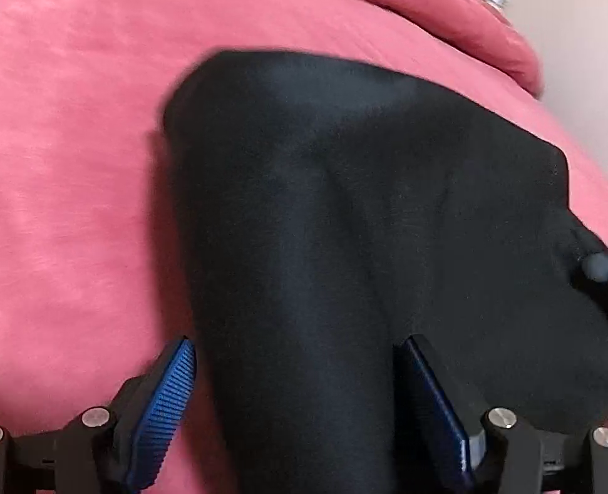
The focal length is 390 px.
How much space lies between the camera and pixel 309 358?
11.6cm

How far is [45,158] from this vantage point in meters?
0.207

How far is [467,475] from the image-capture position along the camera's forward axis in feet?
0.211

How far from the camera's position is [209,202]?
15.2 centimetres

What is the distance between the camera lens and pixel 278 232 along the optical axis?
5.42 inches

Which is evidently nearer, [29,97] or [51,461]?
[51,461]

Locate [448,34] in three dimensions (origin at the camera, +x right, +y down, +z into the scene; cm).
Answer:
(45.9, -66.7, 102.7)

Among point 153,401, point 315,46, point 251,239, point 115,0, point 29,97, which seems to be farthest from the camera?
point 315,46

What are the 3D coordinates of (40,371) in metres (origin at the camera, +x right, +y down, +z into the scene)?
(-0.119, 0.057, 0.138)

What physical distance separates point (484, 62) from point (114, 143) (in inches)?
53.33

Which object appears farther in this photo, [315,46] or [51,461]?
[315,46]

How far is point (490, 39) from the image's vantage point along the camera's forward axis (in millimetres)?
1094

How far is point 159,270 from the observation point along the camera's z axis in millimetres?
197

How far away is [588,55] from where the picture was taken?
149.9 centimetres

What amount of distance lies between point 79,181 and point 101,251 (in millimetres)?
55

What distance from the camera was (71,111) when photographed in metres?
0.238

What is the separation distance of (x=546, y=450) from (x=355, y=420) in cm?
5.7

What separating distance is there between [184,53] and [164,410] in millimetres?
356

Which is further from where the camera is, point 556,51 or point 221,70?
point 556,51

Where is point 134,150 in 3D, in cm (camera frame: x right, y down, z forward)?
(-11.6, -6.6, 24.0)

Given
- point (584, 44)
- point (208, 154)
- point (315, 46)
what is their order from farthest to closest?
point (584, 44)
point (315, 46)
point (208, 154)

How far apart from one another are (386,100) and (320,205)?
9.0 centimetres

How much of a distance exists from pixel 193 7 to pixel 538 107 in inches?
51.31
